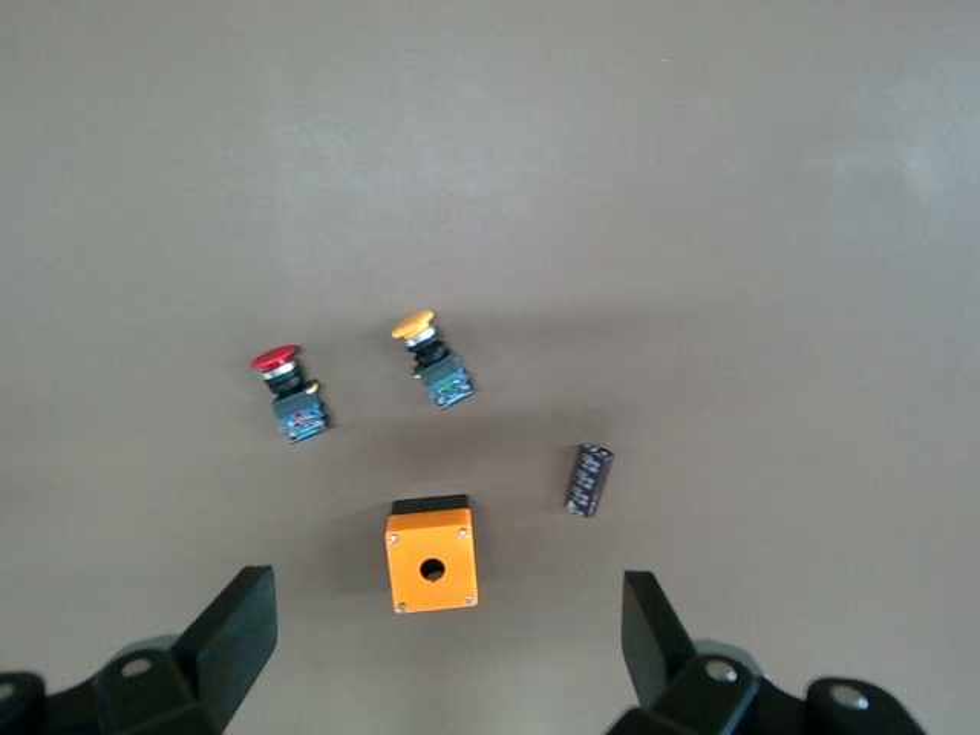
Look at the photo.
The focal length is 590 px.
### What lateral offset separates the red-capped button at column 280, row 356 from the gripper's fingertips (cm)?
Left by 16.2 centimetres.

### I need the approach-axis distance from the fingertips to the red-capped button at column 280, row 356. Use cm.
33.3 centimetres.

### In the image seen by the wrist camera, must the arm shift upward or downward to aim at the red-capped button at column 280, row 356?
Up.

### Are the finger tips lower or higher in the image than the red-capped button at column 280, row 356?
Lower.

